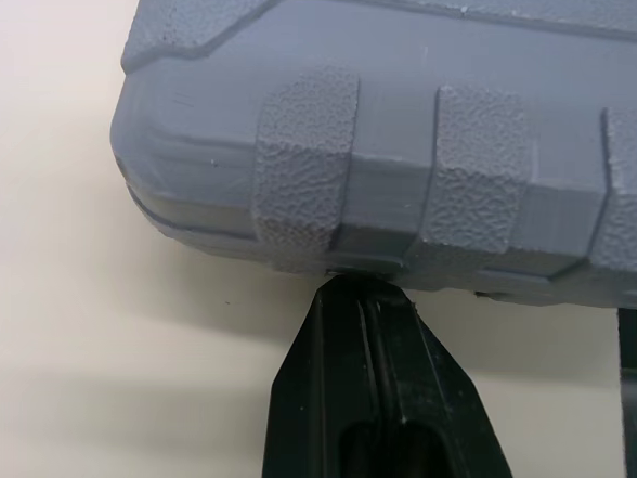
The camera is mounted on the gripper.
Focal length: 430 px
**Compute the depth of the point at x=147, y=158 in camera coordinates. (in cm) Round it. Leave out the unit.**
6

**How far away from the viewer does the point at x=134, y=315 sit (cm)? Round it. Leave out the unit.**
9

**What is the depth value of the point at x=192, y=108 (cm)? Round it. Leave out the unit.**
6

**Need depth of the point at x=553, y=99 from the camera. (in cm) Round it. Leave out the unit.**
6

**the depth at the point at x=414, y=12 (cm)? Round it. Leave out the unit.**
6

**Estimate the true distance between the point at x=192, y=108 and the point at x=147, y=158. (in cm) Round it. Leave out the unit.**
1

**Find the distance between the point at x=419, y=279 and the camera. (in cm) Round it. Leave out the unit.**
8

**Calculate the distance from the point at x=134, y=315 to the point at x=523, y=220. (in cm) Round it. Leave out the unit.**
8

